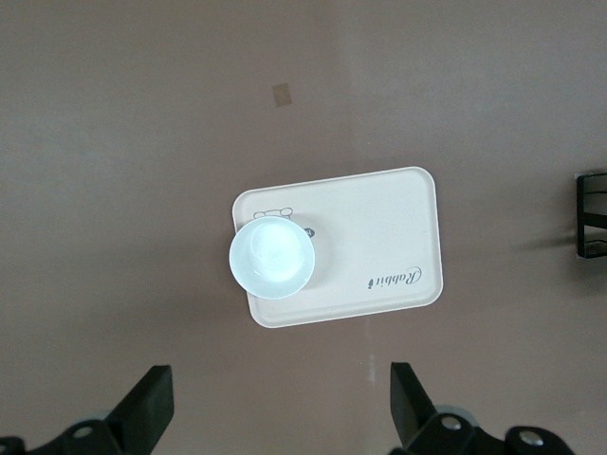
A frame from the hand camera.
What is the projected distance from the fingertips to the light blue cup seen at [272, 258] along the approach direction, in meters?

0.392m

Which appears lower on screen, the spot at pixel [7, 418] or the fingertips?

the spot at pixel [7, 418]

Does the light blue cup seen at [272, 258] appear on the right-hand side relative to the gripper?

no

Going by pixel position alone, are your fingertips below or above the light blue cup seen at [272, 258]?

below

